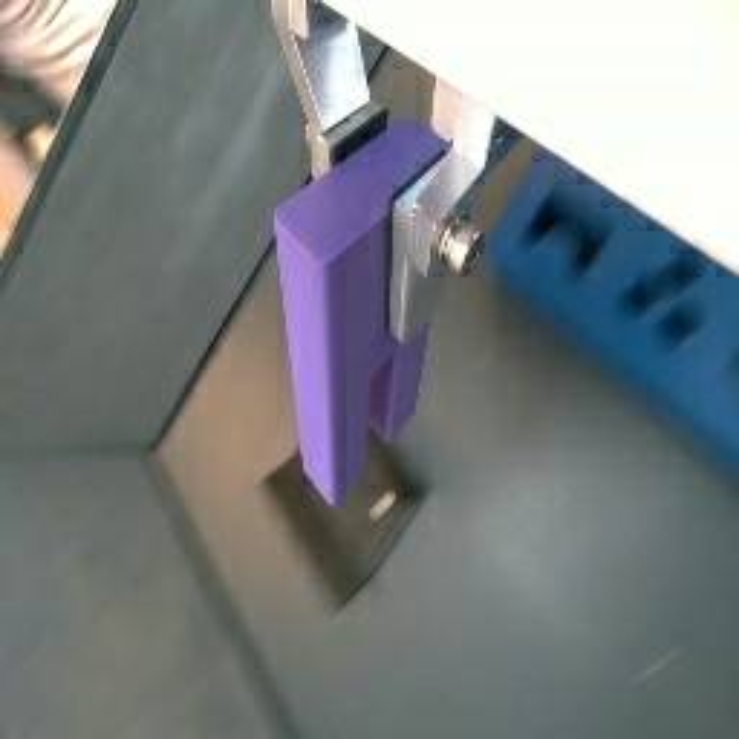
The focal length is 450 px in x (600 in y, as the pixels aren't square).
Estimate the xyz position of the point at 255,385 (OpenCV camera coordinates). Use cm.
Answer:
(-11.7, 1.3, 49.9)

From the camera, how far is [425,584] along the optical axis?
1.295 ft

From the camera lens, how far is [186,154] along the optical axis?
0.47 m

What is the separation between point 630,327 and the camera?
304 mm

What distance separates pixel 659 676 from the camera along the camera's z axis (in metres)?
0.32

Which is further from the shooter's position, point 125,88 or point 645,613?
point 125,88

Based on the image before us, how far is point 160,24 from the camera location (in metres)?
0.44

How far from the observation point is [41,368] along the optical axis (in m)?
0.51

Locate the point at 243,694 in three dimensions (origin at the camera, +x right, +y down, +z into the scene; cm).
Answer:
(-11.5, 23.9, 43.8)

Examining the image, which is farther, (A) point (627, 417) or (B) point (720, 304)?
(A) point (627, 417)

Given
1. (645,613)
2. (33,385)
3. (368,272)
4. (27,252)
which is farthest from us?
(33,385)

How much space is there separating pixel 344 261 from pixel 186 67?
430 mm

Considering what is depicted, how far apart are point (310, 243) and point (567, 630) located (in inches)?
13.23

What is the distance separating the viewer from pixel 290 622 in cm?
44.8

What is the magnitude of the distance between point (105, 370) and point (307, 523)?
0.941ft

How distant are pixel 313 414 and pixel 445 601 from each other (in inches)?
11.11

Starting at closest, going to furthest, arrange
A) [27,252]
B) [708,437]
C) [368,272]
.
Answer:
[368,272] → [708,437] → [27,252]

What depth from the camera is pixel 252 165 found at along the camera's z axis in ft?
1.58

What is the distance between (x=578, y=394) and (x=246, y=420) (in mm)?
333

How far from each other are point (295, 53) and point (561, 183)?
277 millimetres

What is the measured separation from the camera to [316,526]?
0.42m

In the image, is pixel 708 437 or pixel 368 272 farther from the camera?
pixel 708 437

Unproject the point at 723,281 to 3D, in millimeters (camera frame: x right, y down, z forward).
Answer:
(231, -42, 285)
